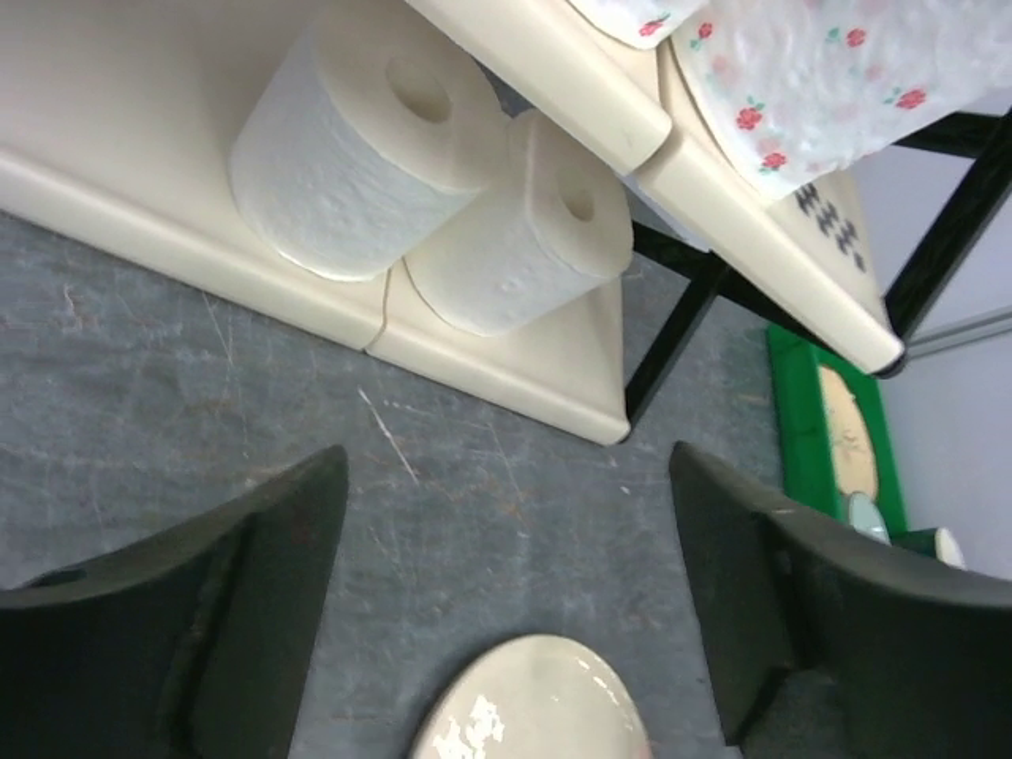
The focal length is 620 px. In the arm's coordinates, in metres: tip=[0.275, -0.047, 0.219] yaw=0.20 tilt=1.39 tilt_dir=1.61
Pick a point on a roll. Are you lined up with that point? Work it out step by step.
Roll: at (373, 135)
Going straight down, the gripper lands at: (214, 565)
Gap right in the picture: about -0.010 m (measured parallel to the ground, though from here the point appears right of the landing spot)
Gap up in the picture: about 0.163 m
Picture right, in the arm's axes = (cos(yaw), sin(yaw)) = (cos(0.20), sin(0.20)) = (0.980, 0.199)
Picture up, in the arm's axes = (-sin(yaw), cos(yaw)) = (-0.199, 0.980)
Move = gap right * picture right + gap up * picture up = -0.010 * (0.980, 0.199) + 0.163 * (-0.199, 0.980) = (-0.042, 0.158) m
Target = tip + move = (0.275, -0.047) + (-0.042, 0.158) = (0.233, 0.111) m
Length of the move = sqrt((-0.042)^2 + 0.158^2) = 0.163 m
Lined up (within 0.02 m)? 0.163 >= 0.02, so no
